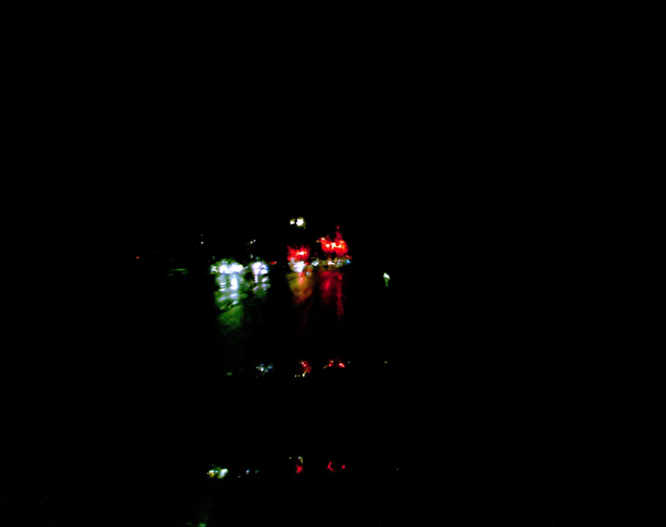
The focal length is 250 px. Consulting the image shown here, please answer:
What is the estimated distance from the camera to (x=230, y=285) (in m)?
16.9

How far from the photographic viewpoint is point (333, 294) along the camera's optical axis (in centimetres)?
1260

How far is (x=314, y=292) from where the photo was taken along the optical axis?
13.2 m

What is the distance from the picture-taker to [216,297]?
11.4 meters

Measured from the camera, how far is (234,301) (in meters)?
10.2

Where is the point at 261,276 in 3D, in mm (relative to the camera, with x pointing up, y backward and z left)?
(-1597, -28671, 8755)

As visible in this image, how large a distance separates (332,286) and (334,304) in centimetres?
708

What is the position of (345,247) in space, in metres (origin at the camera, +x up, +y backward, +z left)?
(3.90, -69.19, -2.20)

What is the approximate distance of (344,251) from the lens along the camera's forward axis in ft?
228

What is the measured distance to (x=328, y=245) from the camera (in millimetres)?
69016

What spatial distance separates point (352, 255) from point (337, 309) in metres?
61.1

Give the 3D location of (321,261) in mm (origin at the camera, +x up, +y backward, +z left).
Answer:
(224, -78879, 5090)

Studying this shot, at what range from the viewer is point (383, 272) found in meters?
14.2

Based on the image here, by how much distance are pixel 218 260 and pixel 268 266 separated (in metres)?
28.1

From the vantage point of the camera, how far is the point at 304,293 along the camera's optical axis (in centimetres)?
1296

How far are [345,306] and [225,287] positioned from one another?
34.1 feet
